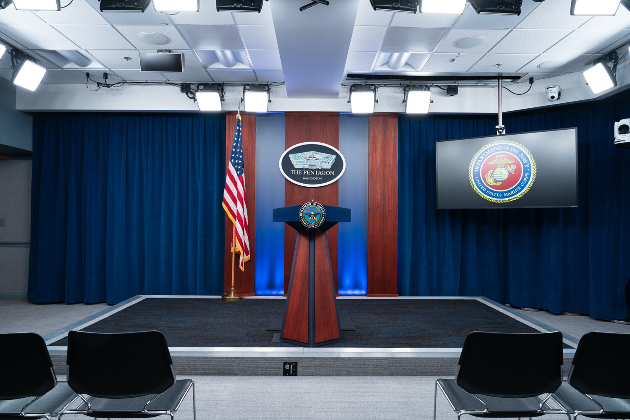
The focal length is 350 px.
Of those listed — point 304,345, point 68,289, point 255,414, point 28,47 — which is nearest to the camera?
point 255,414

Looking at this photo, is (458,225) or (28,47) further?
(458,225)

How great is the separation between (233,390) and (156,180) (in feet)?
12.3

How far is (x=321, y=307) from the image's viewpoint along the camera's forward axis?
2.84m

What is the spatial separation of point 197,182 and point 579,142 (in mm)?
5463

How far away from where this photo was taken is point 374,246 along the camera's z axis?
17.0 feet

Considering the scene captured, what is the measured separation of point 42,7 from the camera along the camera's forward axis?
2855 mm

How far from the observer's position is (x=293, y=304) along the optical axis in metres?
2.86

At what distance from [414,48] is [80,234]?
5332mm

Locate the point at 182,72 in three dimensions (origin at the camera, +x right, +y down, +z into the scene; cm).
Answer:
(-174, -179, 455)

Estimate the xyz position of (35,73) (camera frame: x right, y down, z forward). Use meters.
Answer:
(-3.37, -1.65, 4.20)

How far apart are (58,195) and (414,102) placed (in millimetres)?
5465

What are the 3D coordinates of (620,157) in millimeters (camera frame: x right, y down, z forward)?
(3959, -676, 4520)

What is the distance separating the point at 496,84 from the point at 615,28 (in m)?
1.67

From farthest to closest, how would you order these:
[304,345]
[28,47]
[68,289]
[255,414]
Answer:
[68,289] → [28,47] → [304,345] → [255,414]

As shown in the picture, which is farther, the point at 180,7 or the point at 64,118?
the point at 64,118

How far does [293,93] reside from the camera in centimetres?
492

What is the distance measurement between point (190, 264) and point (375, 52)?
3.88 metres

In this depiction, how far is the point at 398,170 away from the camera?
5.35m

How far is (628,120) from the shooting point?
3.84 meters

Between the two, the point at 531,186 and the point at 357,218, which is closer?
the point at 531,186

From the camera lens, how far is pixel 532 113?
5.13 m

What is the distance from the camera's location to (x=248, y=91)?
489 centimetres
